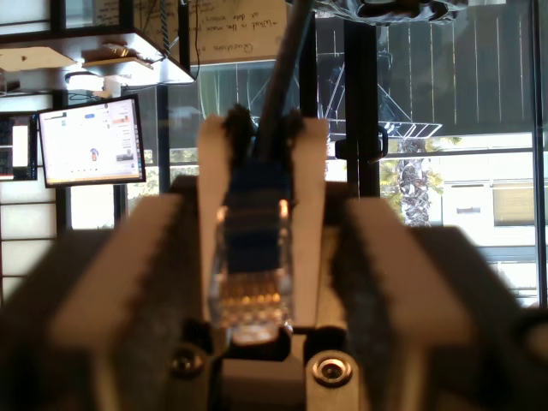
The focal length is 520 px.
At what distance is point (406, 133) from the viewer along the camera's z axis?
2.654 m

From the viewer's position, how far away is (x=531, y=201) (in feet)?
8.072

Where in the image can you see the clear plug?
(250, 283)

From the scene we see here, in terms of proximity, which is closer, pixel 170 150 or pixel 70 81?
pixel 70 81

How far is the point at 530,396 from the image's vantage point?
0.219 feet

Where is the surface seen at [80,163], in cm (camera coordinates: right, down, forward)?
(-73.0, -17.4, 199.5)

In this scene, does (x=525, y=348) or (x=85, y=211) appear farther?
(x=85, y=211)

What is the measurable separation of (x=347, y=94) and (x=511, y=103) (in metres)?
0.806

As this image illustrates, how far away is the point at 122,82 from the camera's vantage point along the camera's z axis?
2.001m

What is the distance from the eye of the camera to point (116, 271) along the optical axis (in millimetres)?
85

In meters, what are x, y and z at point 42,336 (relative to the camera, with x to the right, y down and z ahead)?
(-0.032, 0.018, 0.073)

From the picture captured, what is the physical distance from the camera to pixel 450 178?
260.3 cm

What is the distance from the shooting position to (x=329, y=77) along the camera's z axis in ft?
8.498

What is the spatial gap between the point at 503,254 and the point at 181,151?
1666mm

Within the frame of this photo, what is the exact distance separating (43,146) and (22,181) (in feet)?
1.017

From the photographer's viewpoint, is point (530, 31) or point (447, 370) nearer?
point (447, 370)

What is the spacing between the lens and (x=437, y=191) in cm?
261.9
